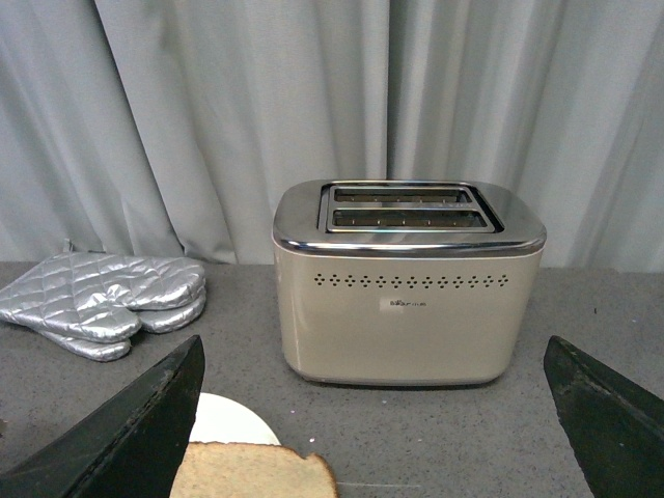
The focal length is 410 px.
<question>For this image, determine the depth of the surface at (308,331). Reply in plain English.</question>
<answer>Measured from the camera, the surface at (308,331) is 39.4 centimetres away.</answer>
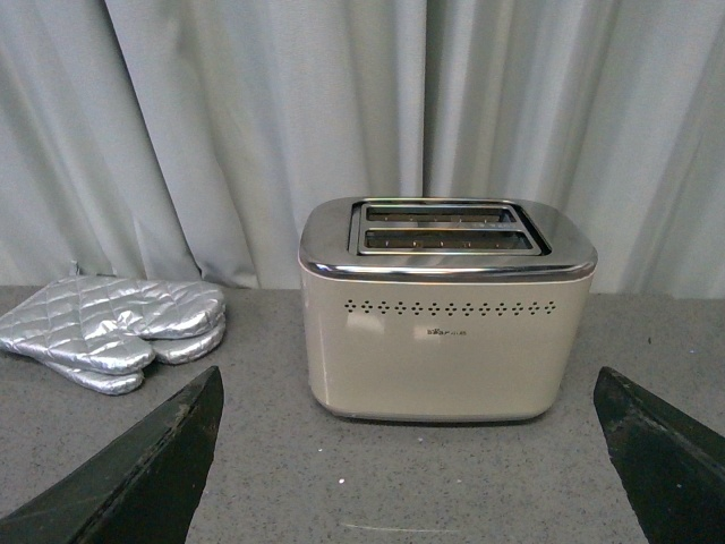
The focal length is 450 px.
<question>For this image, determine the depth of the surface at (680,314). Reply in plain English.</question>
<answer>Measured from the camera, the surface at (680,314) is 59.4 centimetres away.</answer>
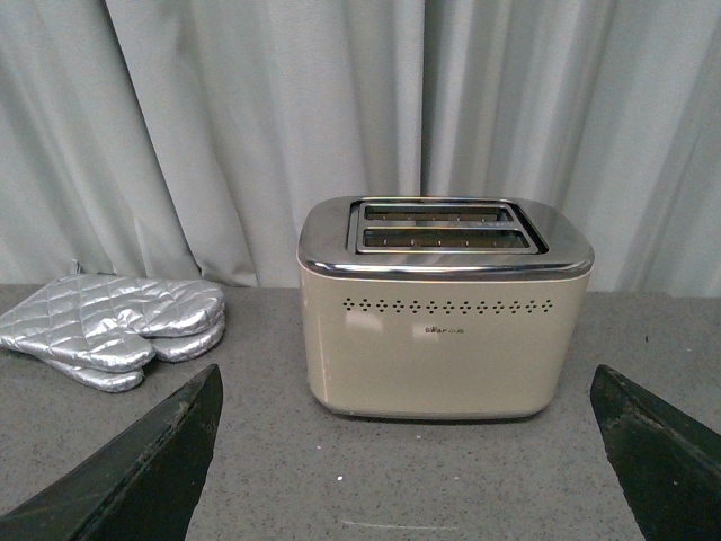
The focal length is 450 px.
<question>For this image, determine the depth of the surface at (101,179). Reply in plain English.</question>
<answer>Measured from the camera, the surface at (101,179) is 58.7 centimetres away.</answer>
